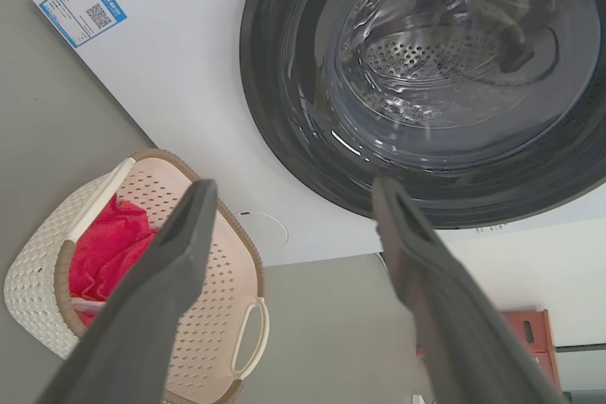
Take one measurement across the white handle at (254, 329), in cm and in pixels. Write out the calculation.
Actual size ≈ 11.2 cm
Edge pixels: (241, 378), (263, 299)
Size in the image = √((263 - 241)² + (378 - 299)²) = 82 px
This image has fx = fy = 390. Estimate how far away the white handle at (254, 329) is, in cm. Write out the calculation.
Distance = focal length · actual size / size in the image = 390 · 11.2 / 82 = 53.3 cm
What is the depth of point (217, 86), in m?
0.565
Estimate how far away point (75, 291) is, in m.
0.462
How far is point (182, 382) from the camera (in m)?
0.526
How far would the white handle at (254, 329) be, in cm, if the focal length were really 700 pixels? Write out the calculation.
Distance = focal length · actual size / size in the image = 700 · 11.2 / 82 = 95.6 cm
